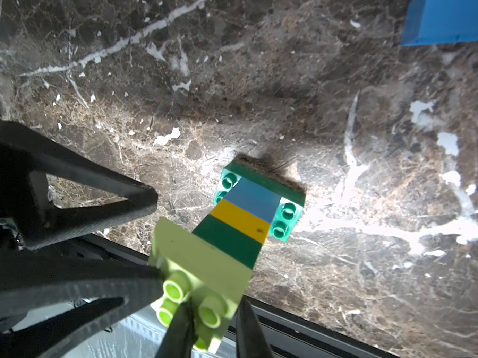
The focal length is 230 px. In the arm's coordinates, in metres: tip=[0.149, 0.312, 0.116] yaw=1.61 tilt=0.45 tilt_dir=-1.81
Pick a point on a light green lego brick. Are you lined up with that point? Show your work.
Light green lego brick: at (218, 275)
Where the gripper would land: (213, 309)
Error right in the picture ≈ 0.002 m
Error up in the picture ≈ 0.014 m
Picture right, in the arm's axes = (cos(yaw), sin(yaw)) = (cos(1.61), sin(1.61)) = (-0.039, 0.999)
Picture up, in the arm's axes = (-sin(yaw), cos(yaw)) = (-0.999, -0.039)
Move = error right × picture right + error up × picture up = 0.002 × (-0.039, 0.999) + 0.014 × (-0.999, -0.039) = (-0.014, 0.001) m
Goal = tip + move = (0.149, 0.312) + (-0.014, 0.001) = (0.135, 0.313) m
Distance to move = √((-0.014)² + 0.001²) = 0.014 m
Lined up (within 0.02 m)? 0.014 < 0.02, so yes
